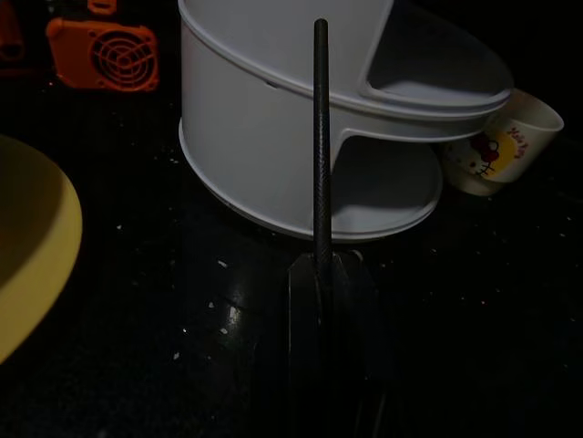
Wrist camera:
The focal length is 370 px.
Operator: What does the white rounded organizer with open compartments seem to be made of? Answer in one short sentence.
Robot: It seems to be made of plastic.
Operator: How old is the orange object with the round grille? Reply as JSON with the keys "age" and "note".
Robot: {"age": null, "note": "The photo can't show how old it is."}
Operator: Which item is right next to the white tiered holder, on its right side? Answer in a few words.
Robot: A cup with a cartoon character
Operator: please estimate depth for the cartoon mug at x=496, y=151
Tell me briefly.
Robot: Somewhere near 32cm.
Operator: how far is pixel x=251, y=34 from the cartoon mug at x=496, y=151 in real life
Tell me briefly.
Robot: Around 24cm, point to point.
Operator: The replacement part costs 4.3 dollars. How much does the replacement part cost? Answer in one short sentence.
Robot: The replacement part costs 4.3 dollars.
